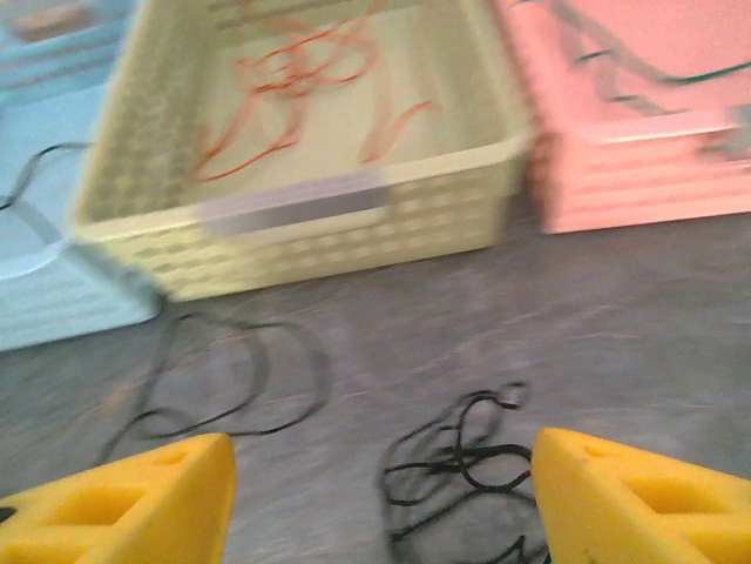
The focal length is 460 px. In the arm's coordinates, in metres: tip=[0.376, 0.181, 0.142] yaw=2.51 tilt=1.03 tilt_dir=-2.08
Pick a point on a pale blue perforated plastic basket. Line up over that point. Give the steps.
Pale blue perforated plastic basket: pixel (61, 290)
Going straight down, the gripper lands at: (438, 513)
Gap right in the image ~ -0.179 m
Gap up in the image ~ 0.099 m
Image right, in the arm's axes = (cos(yaw), sin(yaw)) = (cos(2.51), sin(2.51)) = (-0.807, 0.590)
Image up, in the arm's axes = (-sin(yaw), cos(yaw)) = (-0.590, -0.807)
Move = gap right * image right + gap up * image up = -0.179 * (-0.807, 0.590) + 0.099 * (-0.590, -0.807) = (0.086, -0.186) m
Target = tip + move = (0.376, 0.181) + (0.086, -0.186) = (0.462, -0.005) m
Distance to move = sqrt(0.086**2 + (-0.186)**2) = 0.205 m
Lined up to begin with (within 0.02 m)? 0.205 >= 0.02, so no
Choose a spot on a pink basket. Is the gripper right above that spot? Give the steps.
Pink basket: pixel (611, 165)
Going straight down, the gripper lands at: (438, 513)
Gap right in the image ~ 0.092 m
Gap up in the image ~ 0.132 m
Image right, in the arm's axes = (cos(yaw), sin(yaw)) = (cos(2.51), sin(2.51)) = (-0.807, 0.590)
Image up, in the arm's axes = (-sin(yaw), cos(yaw)) = (-0.590, -0.807)
Move = gap right * image right + gap up * image up = 0.092 * (-0.807, 0.590) + 0.132 * (-0.590, -0.807) = (-0.152, -0.052) m
Target = tip + move = (0.376, 0.181) + (-0.152, -0.052) = (0.224, 0.129) m
Distance to move = sqrt((-0.152)**2 + (-0.052)**2) = 0.161 m
Lined up (within 0.02 m)? 0.161 >= 0.02, so no
